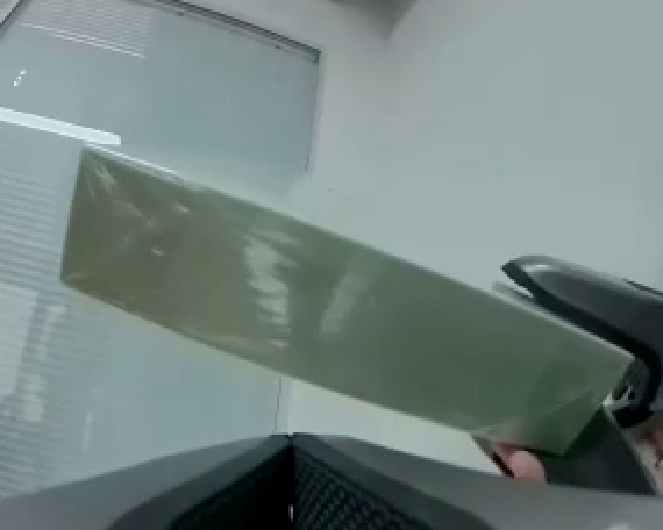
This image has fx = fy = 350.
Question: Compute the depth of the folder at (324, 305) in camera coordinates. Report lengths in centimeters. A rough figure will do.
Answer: 14cm

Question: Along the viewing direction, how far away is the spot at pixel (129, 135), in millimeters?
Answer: 830mm

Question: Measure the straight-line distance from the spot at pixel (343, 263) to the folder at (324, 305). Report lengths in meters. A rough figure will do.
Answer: 0.02m

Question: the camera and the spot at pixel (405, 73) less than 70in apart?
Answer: yes

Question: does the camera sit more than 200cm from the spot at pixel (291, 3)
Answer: no

